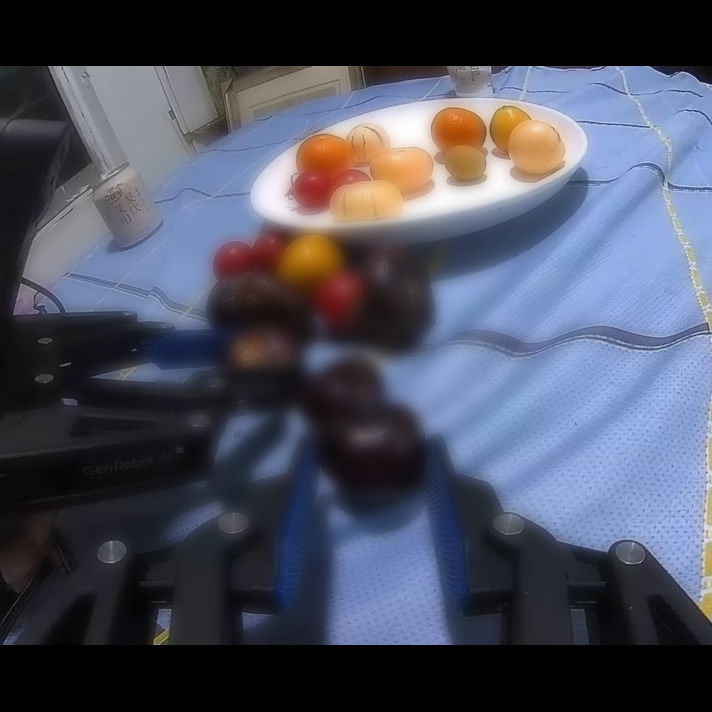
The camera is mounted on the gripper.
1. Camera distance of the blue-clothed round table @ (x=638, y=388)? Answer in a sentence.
The camera sees the blue-clothed round table @ (x=638, y=388) at a depth of 13 centimetres.
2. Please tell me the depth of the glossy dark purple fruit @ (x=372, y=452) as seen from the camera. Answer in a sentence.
The estimated depth of the glossy dark purple fruit @ (x=372, y=452) from the camera is 11 centimetres.
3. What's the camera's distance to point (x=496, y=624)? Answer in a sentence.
The distance between the lens and point (x=496, y=624) is 9 centimetres.
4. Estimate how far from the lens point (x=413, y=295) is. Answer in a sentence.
The estimated depth of point (x=413, y=295) from the camera is 18 centimetres.
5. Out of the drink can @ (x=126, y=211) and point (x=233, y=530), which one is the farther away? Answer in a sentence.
Of the drink can @ (x=126, y=211) and point (x=233, y=530), the one sitting further away is the drink can @ (x=126, y=211).
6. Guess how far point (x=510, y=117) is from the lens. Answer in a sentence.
Point (x=510, y=117) appears at a camera distance of 26 centimetres.
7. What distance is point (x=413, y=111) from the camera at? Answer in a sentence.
In camera coordinates, point (x=413, y=111) has a depth of 36 centimetres.
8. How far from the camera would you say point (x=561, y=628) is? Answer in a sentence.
From the lens, point (x=561, y=628) is about 5 centimetres away.
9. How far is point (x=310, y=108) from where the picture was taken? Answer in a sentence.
The camera sees point (x=310, y=108) at a depth of 67 centimetres.
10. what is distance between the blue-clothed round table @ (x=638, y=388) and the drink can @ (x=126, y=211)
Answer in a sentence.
The distance of the blue-clothed round table @ (x=638, y=388) from the drink can @ (x=126, y=211) is about 49 centimetres.
